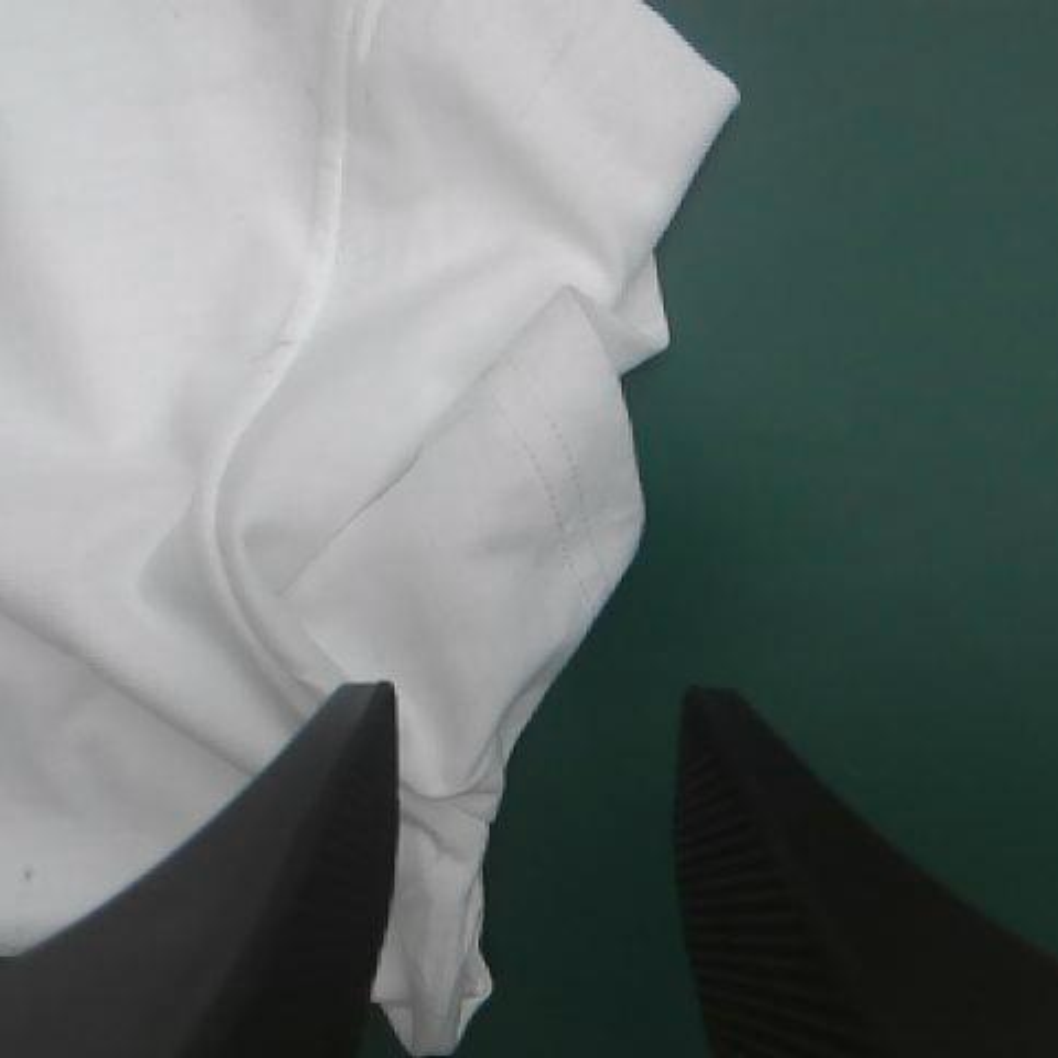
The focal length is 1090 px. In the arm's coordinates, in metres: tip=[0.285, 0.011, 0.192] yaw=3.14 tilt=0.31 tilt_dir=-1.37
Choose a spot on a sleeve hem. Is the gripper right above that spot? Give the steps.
Sleeve hem: at (530, 477)
Going straight down, the gripper lands at: (561, 614)
Gap right in the image ≈ -0.006 m
Gap up in the image ≈ 0.028 m
Image right, in the arm's axes = (cos(yaw), sin(yaw)) = (cos(3.14), sin(3.14)) = (-1.000, 0.002)
Image up, in the arm's axes = (-sin(yaw), cos(yaw)) = (-0.002, -1.000)
Move = gap right · image right + gap up · image up = -0.006 · (-1.000, 0.002) + 0.028 · (-0.002, -1.000) = (0.006, -0.028) m
New position = tip + move = (0.285, 0.011) + (0.006, -0.028) = (0.291, -0.017) m
Distance to move = √(0.006² + (-0.028)²) = 0.029 m
Lined up (within 0.02 m)? 0.029 ≥ 0.02, so no
